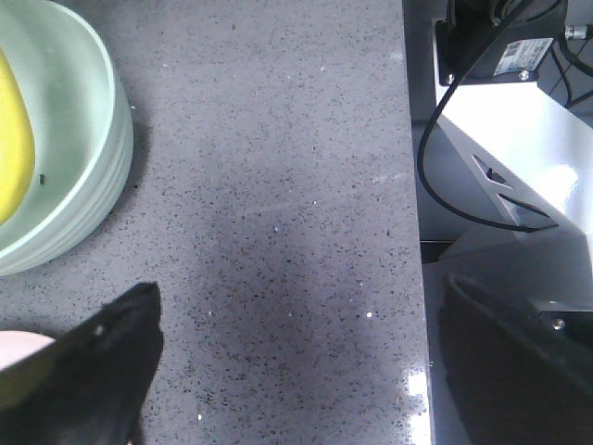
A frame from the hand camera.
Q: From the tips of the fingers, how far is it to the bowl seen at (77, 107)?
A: 314 mm
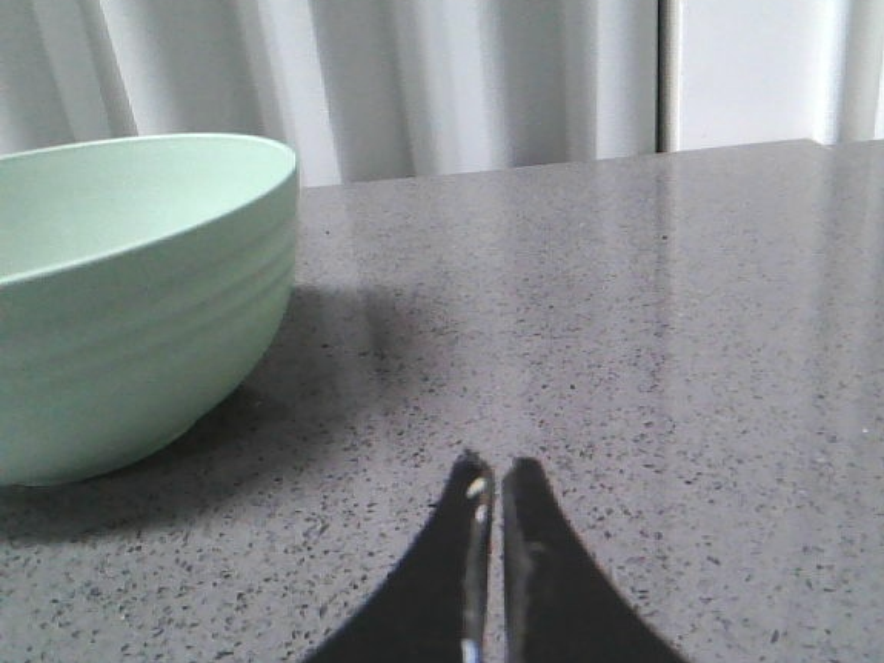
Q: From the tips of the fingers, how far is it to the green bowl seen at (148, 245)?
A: 148 mm
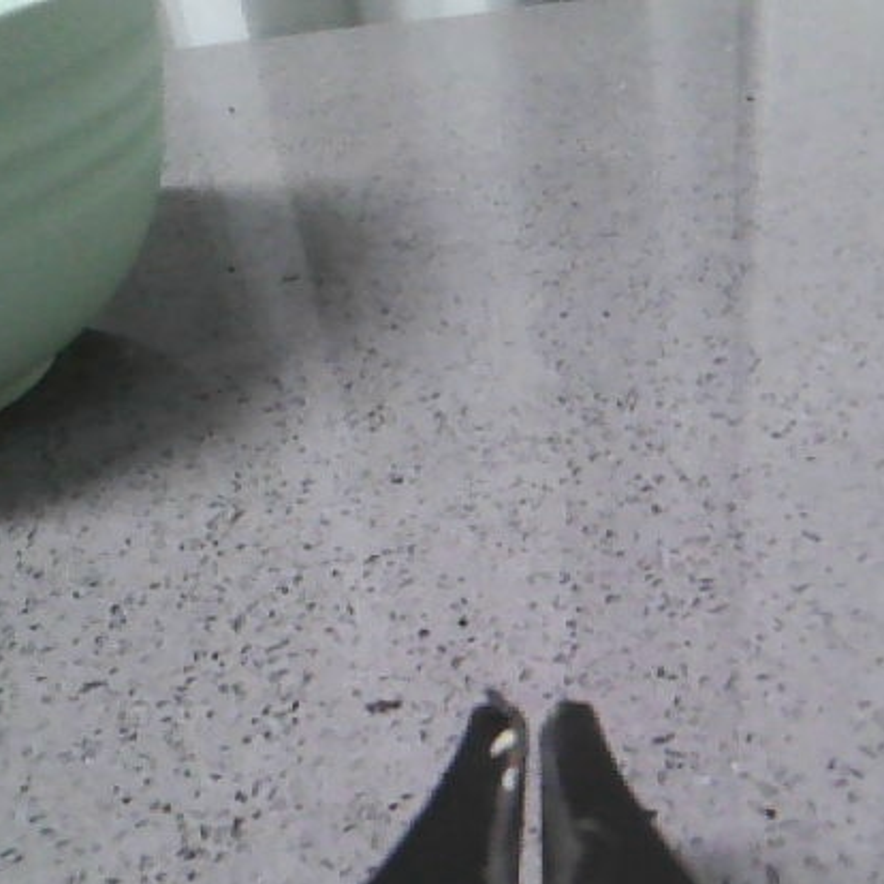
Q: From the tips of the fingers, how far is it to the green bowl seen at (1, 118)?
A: 167 mm
